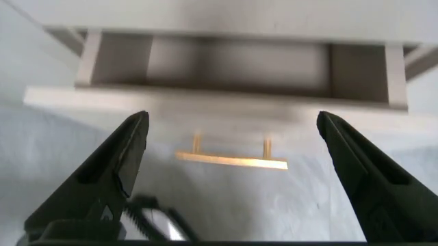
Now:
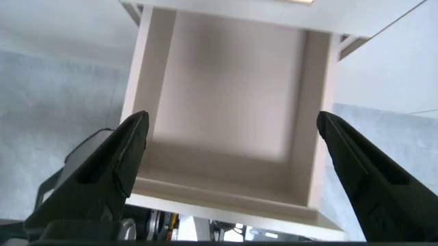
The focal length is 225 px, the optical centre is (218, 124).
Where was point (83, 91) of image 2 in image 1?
[61, 145]
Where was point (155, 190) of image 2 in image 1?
out of view
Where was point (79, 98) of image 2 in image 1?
[56, 154]
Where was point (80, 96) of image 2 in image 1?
[57, 152]
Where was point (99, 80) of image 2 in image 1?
[79, 131]
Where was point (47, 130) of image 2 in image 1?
[17, 195]
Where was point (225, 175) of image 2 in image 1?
out of view
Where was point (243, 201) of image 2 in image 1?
out of view
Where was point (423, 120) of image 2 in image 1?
out of view
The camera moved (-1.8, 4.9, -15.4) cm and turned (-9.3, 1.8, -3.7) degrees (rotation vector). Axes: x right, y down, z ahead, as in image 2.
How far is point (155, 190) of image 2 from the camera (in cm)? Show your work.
Same point in image 1: out of view, so can't triangulate
Depth ≈ 35.7 cm
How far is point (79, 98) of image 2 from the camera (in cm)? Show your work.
Same point in image 1: (56, 154)
Lens distortion: small
Corrected for the turn = (56, 154) rotated by (9.3, -1.8, 3.7) degrees = (45, 107)
Shift in x = 45 − 79 = -34 px
Pixels from centre = 45 − 218 = -173 px
Depth = (focal length × move right − pixels from centre × move ahead) / shift = (225 × (-1.8) − (-173) × (-15.4)) / (-34) = (-405 − 2664.2) / (-34) = -3069.2 / (-34) = 90.3 cm
